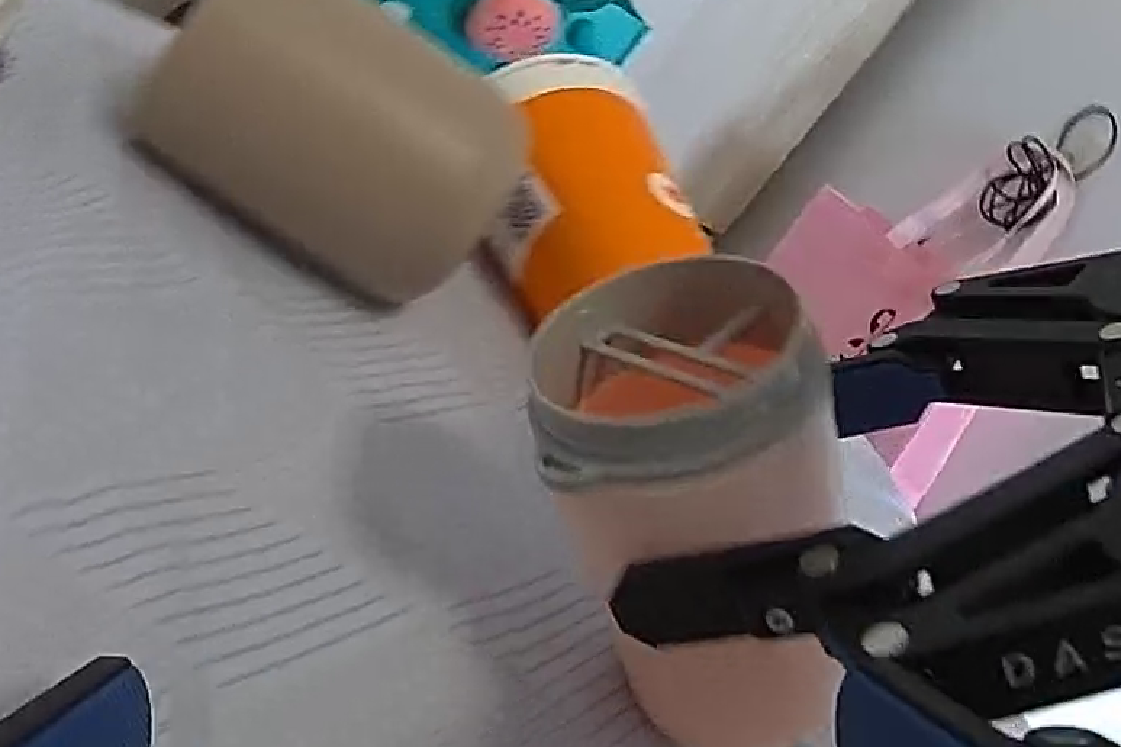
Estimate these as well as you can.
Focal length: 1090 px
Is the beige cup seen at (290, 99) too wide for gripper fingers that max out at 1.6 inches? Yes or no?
Yes.

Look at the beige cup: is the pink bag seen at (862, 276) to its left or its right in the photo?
right

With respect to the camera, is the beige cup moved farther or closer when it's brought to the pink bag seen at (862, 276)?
farther

